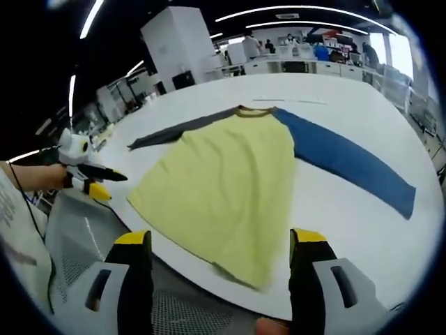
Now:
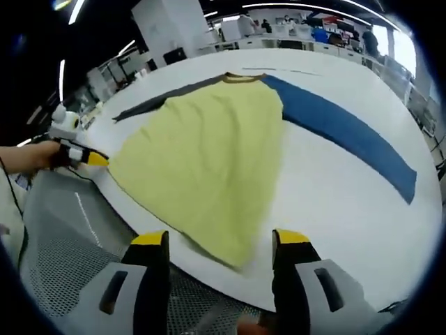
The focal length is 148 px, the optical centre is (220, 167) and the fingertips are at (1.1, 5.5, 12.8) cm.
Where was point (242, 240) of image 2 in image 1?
[262, 264]
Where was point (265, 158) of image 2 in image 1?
[281, 197]
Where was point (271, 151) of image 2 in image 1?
[285, 190]
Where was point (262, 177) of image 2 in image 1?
[278, 213]
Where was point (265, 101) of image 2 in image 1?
[277, 138]
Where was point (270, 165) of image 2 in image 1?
[284, 202]
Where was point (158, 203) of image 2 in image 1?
[183, 235]
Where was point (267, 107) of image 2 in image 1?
[280, 144]
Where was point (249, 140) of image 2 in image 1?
[265, 178]
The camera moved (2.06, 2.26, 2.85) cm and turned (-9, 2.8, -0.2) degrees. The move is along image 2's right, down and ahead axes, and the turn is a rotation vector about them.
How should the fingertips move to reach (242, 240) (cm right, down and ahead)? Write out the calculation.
Same point in image 1: (262, 264)
Lens distortion: too large to triangulate
Depth by eye ~ 12.6 cm
Right of the camera ~ 2.1 cm
Down from the camera ~ 6.8 cm
Offset = (right, down, depth) - fingertips = (2.1, 6.8, 12.6) - (1.1, 5.5, 12.8) = (1.0, 1.3, -0.2) cm
If I closed now, would that point be between the fingertips? maybe
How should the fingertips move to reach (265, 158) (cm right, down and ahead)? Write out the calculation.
Same point in image 1: (281, 197)
Lens distortion: too large to triangulate
Depth by eye ~ 17.2 cm
Right of the camera ~ 5.5 cm
Down from the camera ~ -1.1 cm
Offset = (right, down, depth) - fingertips = (5.5, -1.1, 17.2) - (1.1, 5.5, 12.8) = (4.4, -6.6, 4.4) cm
If I closed now, would that point be between the fingertips? no
